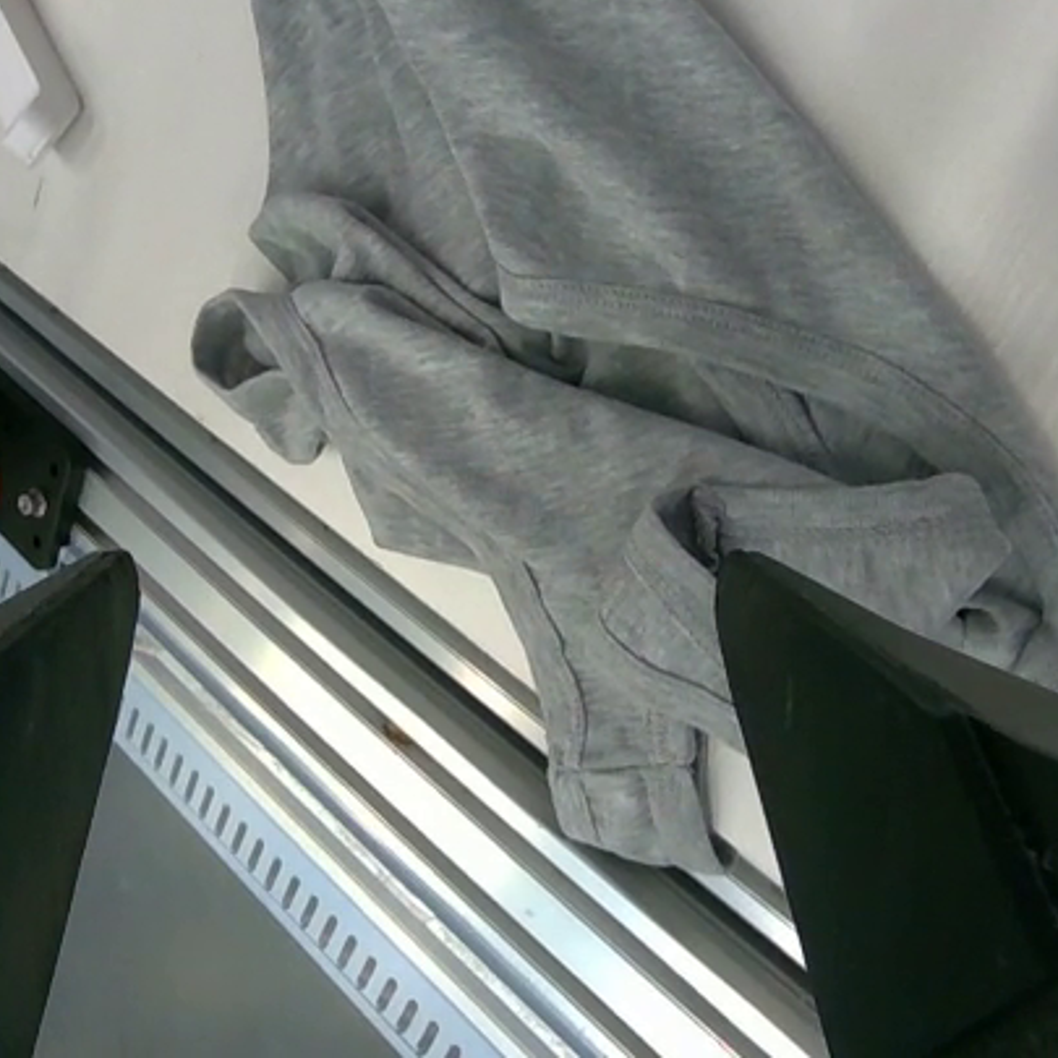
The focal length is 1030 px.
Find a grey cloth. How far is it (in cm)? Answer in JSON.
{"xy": [596, 325], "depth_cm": 27.3}
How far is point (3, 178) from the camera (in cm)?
48.0
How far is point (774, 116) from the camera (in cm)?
25.8
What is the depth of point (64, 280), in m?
0.460
